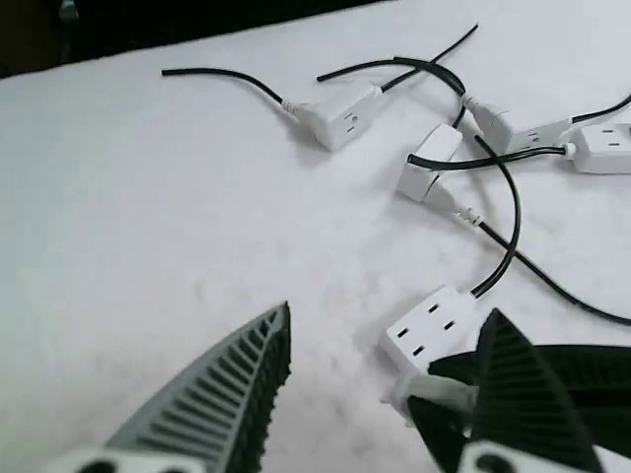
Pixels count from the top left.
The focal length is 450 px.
How far is the white outlet block at (433, 330) from me, looking through this camera (centimetres)?
=> 22.8 centimetres.
I'd like to know which is nearer the camera: point (487, 17) or point (353, 165).
=> Point (353, 165).
For this image, is point (153, 225) less than 20 centimetres away from the camera? True or false?
=> False.
am i right that point (358, 351) is further from camera than point (569, 170)
True or false?
=> False.
How far off is point (85, 227) from whoever took this picture (centimetres)?
=> 27.8 centimetres.
I want to know how far point (121, 197) is from the camera. [centimetres]
=> 28.6 centimetres.
